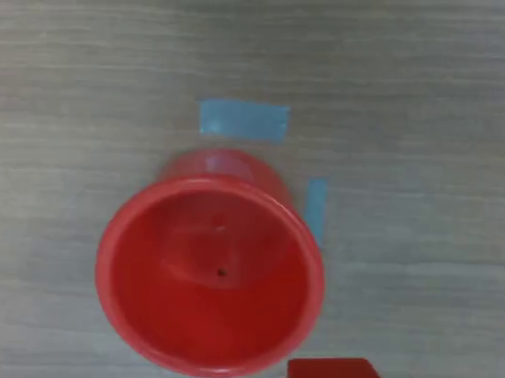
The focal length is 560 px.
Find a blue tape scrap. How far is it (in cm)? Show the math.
Location: (230, 118)
Endpoints: (200, 114), (286, 125)
Apparent size = sqrt((286 - 200)^2 + (125 - 114)^2) = 87 px
Physical size ≈ 4.3 cm
Depth = focal length * physical size / apparent size = 560 * 4.3 / 87 = 27.7 cm
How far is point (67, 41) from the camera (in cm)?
26.8
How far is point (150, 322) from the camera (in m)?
0.259
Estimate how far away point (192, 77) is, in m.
0.272
